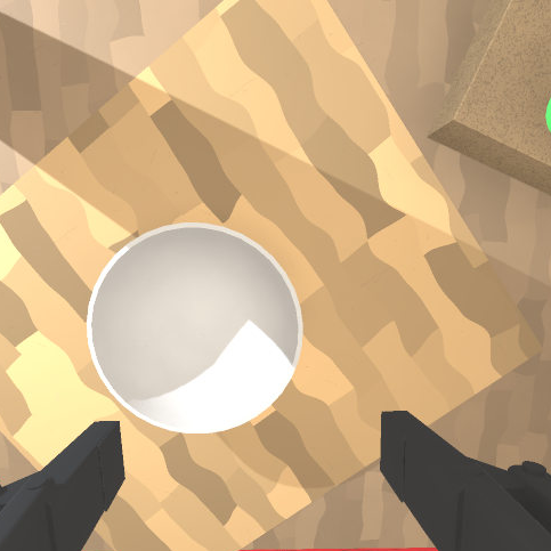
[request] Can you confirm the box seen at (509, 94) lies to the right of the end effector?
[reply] Yep
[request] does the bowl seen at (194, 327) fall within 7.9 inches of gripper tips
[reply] Yep
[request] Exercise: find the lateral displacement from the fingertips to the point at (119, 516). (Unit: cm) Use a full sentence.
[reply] For the fingers to line up with the point at (119, 516), the hand should shift 11.5 centimetres left.
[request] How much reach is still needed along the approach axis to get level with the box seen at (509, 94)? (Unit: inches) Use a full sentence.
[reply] The fingertips would draw even with the box seen at (509, 94) after a forward move of 4.7 inches.
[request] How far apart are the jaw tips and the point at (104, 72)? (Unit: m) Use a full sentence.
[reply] The point at (104, 72) is located 0.272 metres from the end effector's fingertips.
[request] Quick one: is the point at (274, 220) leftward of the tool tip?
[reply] Nope
